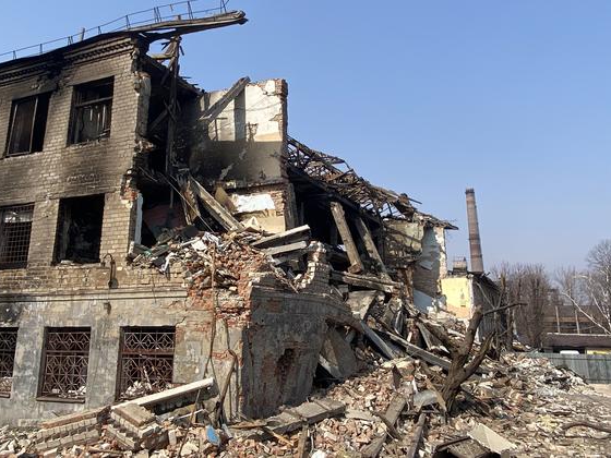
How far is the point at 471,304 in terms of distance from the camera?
2028 centimetres

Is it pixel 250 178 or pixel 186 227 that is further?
pixel 250 178

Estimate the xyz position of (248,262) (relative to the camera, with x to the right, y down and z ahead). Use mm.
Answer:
(-1035, 598, 8435)

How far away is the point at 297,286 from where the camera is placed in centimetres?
931

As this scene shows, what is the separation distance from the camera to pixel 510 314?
61.1 feet

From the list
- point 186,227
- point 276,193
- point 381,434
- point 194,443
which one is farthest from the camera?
point 276,193

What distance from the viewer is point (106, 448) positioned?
21.4 feet

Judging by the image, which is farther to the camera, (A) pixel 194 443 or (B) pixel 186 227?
(B) pixel 186 227

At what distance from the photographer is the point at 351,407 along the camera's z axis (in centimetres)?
902

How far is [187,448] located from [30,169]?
26.7 feet

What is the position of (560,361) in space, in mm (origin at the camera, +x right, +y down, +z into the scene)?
(10413, 5442, 20102)

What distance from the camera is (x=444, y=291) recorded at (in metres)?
20.5

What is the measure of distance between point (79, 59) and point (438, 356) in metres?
12.1

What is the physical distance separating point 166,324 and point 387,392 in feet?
15.5

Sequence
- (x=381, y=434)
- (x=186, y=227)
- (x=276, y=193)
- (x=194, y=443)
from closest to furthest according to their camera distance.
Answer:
(x=194, y=443)
(x=381, y=434)
(x=186, y=227)
(x=276, y=193)

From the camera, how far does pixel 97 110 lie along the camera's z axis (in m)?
11.7

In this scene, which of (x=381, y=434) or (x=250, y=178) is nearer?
(x=381, y=434)

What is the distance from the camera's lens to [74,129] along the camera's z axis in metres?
11.4

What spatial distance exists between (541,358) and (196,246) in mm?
15888

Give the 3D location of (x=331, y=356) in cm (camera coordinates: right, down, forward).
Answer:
(55, 276, 1032)

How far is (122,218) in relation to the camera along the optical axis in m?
9.89

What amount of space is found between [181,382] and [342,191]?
10.7m

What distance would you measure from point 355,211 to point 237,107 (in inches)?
248
